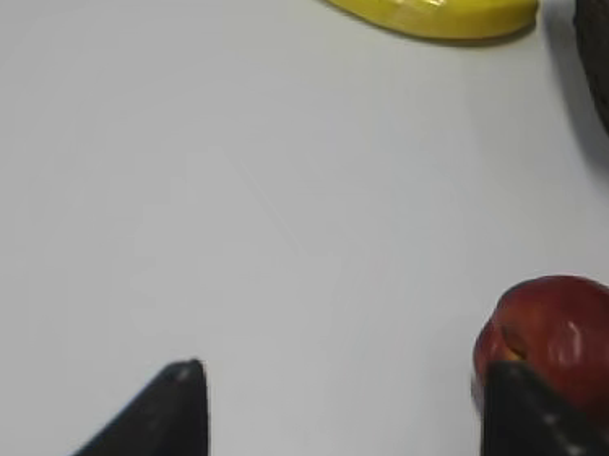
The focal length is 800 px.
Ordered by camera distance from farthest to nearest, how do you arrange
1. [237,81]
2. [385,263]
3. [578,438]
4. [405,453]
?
1. [237,81]
2. [385,263]
3. [405,453]
4. [578,438]

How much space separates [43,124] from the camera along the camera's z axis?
0.484 m

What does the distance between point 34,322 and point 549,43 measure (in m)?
0.379

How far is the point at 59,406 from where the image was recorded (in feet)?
1.217

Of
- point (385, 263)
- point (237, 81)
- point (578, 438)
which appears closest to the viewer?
point (578, 438)

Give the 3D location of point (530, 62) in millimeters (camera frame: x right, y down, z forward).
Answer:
(153, -112, 534)

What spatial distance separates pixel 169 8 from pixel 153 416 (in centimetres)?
49.7

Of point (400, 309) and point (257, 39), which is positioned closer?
point (400, 309)

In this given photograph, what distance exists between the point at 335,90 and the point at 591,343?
252 millimetres

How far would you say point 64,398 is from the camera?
37.3 cm

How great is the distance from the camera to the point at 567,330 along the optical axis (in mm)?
325

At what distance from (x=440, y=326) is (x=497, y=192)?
0.333 ft

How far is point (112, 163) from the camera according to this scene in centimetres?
46.5

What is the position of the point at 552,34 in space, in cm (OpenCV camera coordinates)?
(17.4, -13.5, 55.2)

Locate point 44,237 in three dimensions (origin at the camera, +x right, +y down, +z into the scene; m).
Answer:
(-0.138, 0.005, 0.430)

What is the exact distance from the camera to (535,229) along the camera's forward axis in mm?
443

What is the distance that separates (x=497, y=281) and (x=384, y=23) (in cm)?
21.7

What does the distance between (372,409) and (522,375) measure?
0.268 m

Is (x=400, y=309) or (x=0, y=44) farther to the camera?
(x=0, y=44)

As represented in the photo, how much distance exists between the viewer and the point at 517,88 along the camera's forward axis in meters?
0.516

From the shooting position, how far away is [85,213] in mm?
441

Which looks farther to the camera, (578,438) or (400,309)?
(400,309)

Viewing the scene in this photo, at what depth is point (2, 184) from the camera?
453 millimetres
